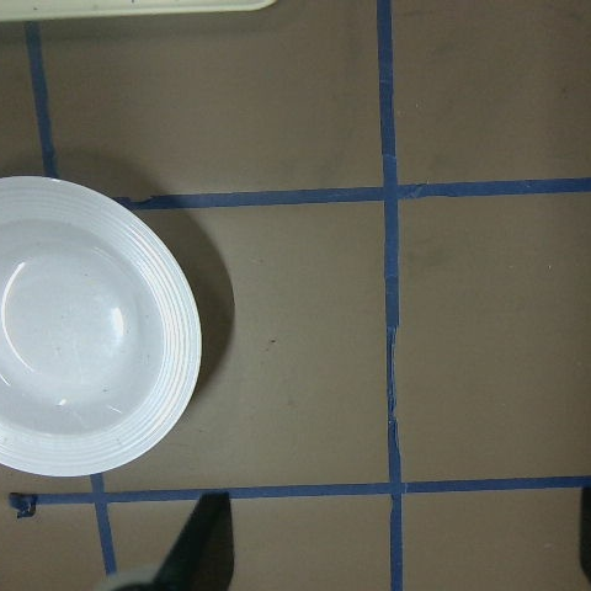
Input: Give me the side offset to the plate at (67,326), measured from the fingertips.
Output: Just about 9.3 in left.
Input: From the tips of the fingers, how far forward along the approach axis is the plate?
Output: Around 10.8 in to go.
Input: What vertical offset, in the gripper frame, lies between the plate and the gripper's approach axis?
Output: Go 0.4 in up.
